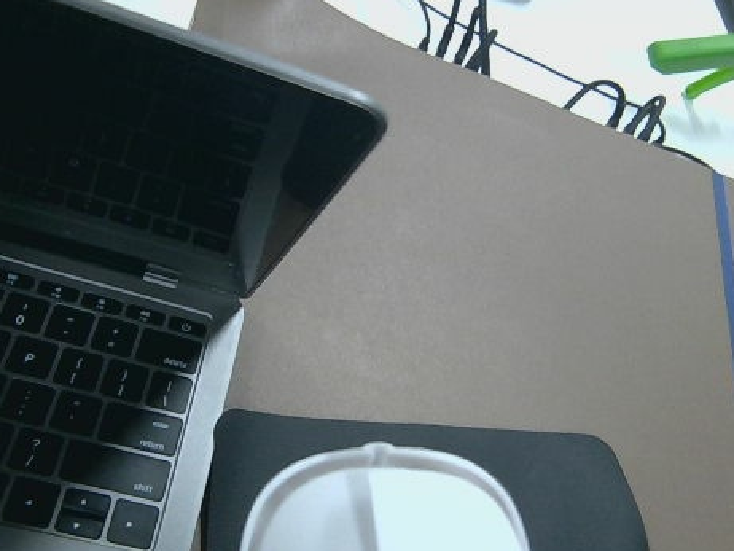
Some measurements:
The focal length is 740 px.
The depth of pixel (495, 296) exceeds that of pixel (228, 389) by eighty-four millimetres.
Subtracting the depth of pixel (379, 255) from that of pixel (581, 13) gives three hundred ninety millimetres.
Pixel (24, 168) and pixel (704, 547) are three hundred fifty-nine millimetres apart.
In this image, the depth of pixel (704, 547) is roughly three hundred seventy-eight millimetres.
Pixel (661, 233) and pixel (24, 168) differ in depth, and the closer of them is pixel (24, 168).
